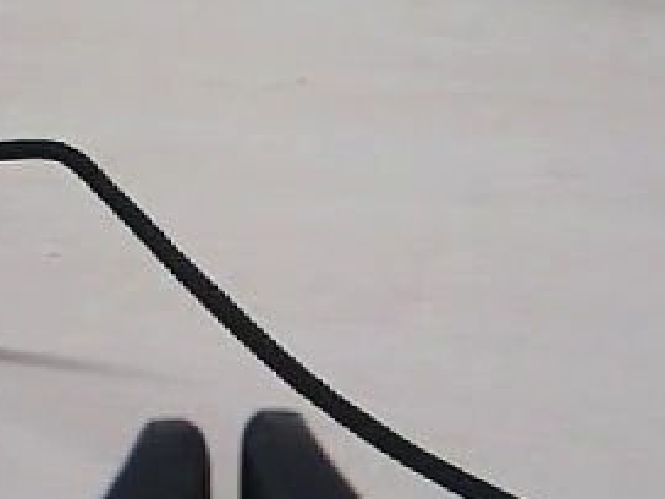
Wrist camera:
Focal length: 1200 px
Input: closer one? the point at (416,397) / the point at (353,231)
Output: The point at (416,397) is closest.
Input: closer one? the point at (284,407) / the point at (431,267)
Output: The point at (284,407) is closest.
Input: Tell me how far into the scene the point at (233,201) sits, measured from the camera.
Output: About 0.485 metres from the camera.
